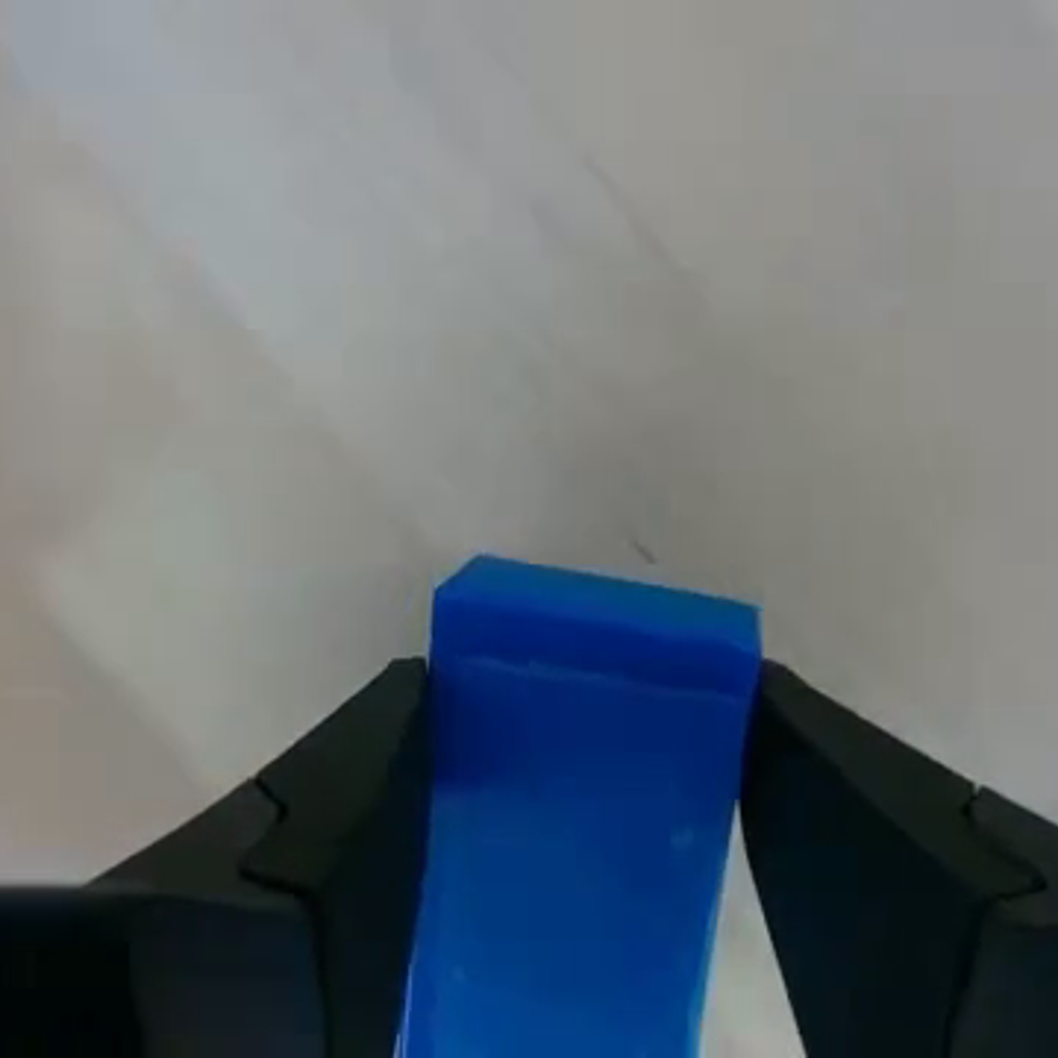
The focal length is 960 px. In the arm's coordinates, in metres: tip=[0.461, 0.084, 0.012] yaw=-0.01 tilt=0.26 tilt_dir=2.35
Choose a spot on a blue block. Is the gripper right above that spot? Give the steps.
Blue block: at (592, 768)
Going straight down, the gripper lands at: (578, 704)
Error right in the image ≈ 0.003 m
Error up in the image ≈ -0.003 m
Image right, in the arm's axes = (cos(yaw), sin(yaw)) = (cos(-0.01), sin(-0.01)) = (1.000, -0.010)
Image up, in the arm's axes = (-sin(yaw), cos(yaw)) = (0.010, 1.000)
Move = error right × image right + error up × image up = 0.003 × (1.000, -0.010) + (-0.003) × (0.010, 1.000) = (0.003, -0.003) m
Target = tip + move = (0.461, 0.084) + (0.003, -0.003) = (0.464, 0.081) m
Length of the move = √(0.003² + (-0.003)²) = 0.004 m
Lined up (within 0.02 m)? 0.004 < 0.02, so yes
